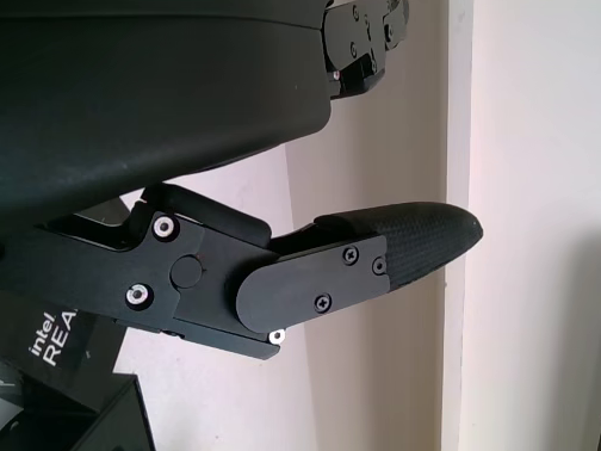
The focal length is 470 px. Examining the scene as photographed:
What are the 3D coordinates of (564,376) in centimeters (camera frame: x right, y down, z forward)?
(36.5, 20.9, 64.8)

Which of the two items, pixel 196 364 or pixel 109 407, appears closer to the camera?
pixel 109 407

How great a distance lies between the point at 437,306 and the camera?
0.623 m

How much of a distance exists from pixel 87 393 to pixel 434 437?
0.647 meters

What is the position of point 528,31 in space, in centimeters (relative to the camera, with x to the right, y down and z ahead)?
(24.4, -20.7, 50.3)

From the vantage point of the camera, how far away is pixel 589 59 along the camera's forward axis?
50.5 centimetres

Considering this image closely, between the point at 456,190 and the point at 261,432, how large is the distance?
14.20 inches

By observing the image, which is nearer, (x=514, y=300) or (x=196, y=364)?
(x=196, y=364)

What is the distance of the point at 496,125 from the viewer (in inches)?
21.33

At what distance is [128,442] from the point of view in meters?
0.215

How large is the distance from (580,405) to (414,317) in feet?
0.886

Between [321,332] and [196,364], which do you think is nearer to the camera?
[196,364]

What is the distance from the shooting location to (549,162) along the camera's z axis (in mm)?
549

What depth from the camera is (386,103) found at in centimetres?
55.4

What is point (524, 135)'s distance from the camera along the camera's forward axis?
542 mm

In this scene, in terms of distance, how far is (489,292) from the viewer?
61.8 cm

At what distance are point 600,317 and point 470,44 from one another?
0.391m
